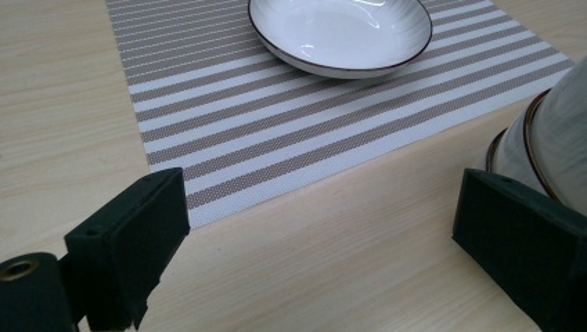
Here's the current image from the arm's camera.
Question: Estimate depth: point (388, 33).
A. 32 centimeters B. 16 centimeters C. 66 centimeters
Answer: A.

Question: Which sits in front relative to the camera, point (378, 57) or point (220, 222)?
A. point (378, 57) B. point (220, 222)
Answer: B.

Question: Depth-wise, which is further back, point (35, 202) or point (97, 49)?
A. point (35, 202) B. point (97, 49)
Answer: B.

